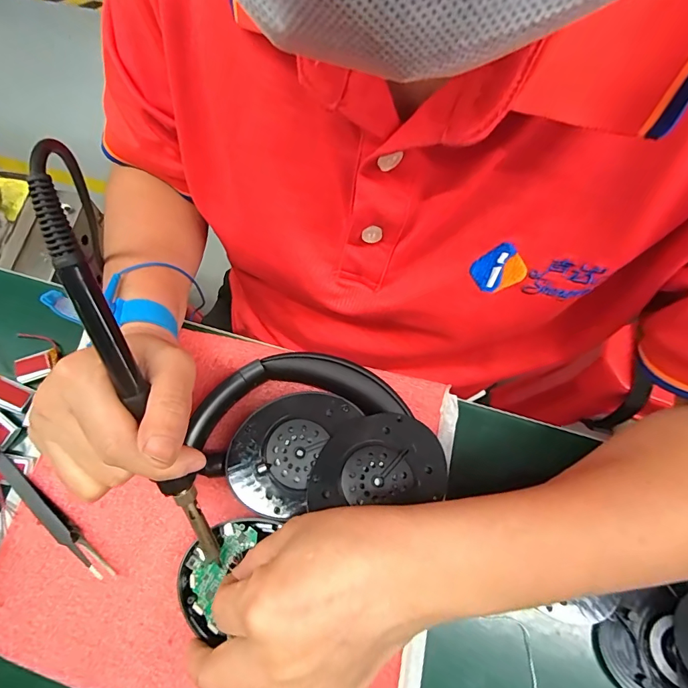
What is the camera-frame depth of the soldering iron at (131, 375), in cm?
19.3
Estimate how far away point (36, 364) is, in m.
0.31
